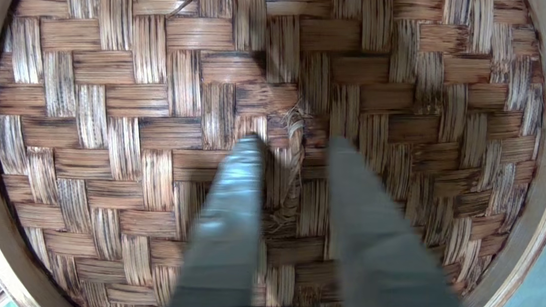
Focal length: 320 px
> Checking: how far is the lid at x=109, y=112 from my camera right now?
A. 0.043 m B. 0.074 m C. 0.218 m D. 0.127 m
D. 0.127 m
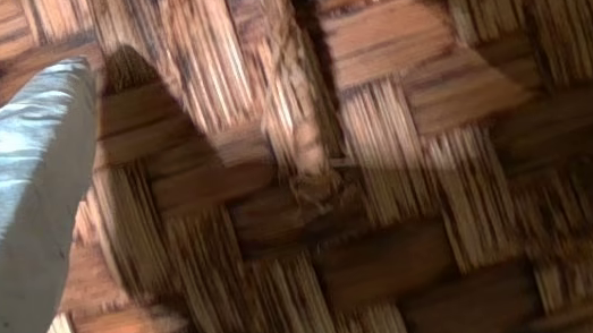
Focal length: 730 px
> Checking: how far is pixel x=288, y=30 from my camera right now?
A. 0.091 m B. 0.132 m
B. 0.132 m
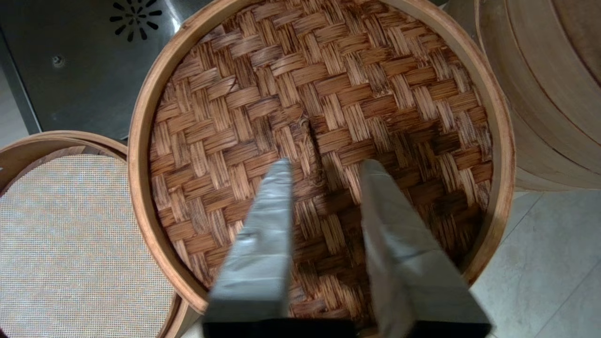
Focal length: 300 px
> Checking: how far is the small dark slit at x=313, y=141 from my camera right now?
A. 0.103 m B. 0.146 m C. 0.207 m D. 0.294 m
C. 0.207 m
